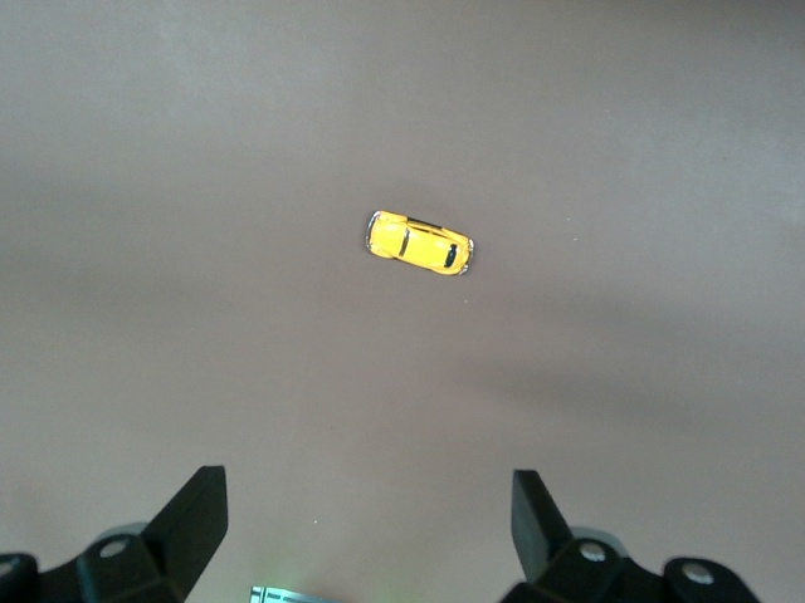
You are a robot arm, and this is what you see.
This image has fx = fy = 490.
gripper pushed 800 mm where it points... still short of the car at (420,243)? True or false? False.
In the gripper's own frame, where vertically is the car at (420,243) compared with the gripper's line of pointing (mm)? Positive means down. -82
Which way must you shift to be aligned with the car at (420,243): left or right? right
